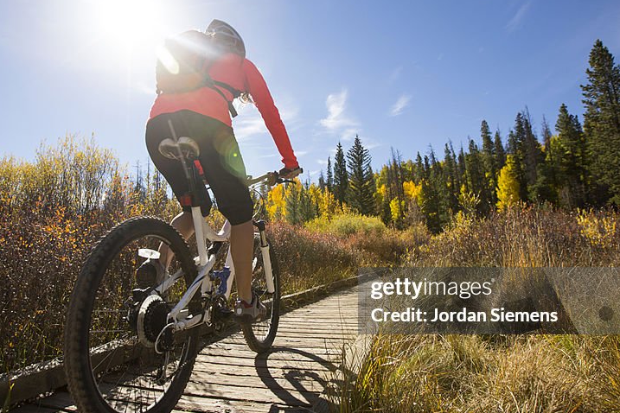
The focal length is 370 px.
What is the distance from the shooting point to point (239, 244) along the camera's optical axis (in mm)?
2358

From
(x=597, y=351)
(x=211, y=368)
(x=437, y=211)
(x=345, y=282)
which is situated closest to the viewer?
(x=211, y=368)

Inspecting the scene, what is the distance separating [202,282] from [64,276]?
1763mm

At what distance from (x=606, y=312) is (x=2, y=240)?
5.39 metres

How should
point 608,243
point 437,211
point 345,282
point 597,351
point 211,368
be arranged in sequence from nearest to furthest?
point 211,368 < point 597,351 < point 608,243 < point 345,282 < point 437,211

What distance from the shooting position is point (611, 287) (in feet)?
12.3

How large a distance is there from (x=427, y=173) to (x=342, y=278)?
3055 inches

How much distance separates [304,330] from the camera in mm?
3848

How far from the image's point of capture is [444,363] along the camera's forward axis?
3.04 meters

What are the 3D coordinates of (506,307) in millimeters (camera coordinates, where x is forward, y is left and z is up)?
(4546, -2243, -1166)

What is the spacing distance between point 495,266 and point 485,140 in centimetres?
7810

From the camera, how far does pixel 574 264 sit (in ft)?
16.7

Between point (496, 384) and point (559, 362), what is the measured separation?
779 millimetres

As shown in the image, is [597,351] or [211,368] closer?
[211,368]

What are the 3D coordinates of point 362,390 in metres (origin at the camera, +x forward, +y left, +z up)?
(1.79, -0.24, -0.87)

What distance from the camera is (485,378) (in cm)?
284

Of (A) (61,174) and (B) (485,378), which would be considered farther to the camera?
(A) (61,174)

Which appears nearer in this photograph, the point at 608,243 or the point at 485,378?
the point at 485,378

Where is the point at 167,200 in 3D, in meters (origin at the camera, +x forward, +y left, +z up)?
(6.60, 2.69, 0.13)

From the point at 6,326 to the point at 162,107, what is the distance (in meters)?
1.89

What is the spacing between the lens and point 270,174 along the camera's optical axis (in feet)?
8.99

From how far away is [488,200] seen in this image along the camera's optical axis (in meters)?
62.6

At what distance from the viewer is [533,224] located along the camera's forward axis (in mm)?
6302
